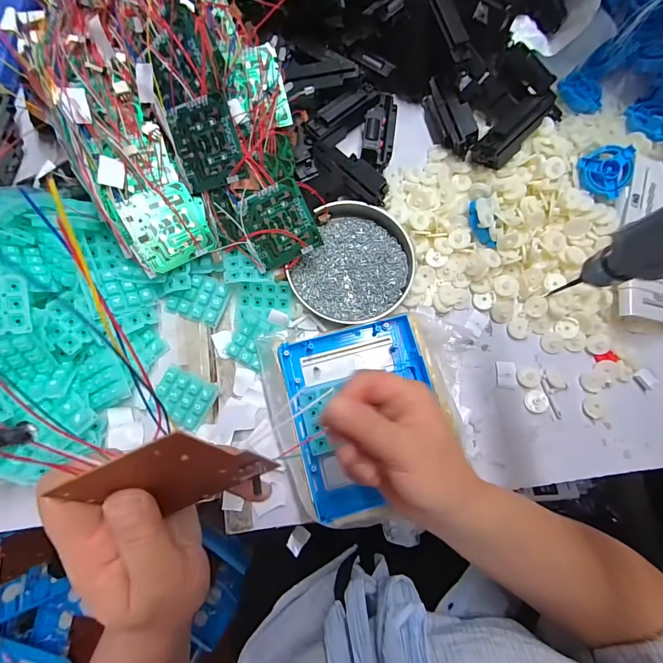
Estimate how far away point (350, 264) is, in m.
0.386
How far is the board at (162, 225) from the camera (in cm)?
35.4
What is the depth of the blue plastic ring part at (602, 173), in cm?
38.6
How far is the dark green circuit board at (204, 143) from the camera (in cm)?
33.7
